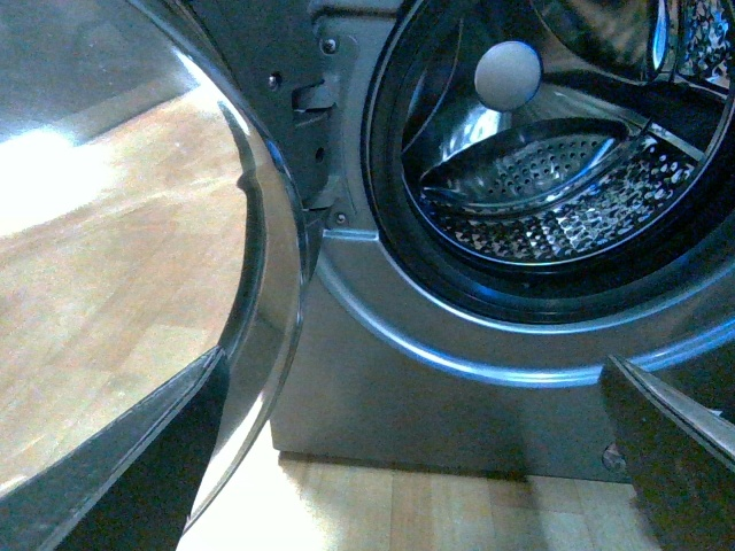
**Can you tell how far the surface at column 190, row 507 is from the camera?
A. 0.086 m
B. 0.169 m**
A

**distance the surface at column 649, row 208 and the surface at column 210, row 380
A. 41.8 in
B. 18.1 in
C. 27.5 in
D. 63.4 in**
C

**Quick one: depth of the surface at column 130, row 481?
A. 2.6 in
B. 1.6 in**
A

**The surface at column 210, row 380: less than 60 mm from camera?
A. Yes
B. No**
B

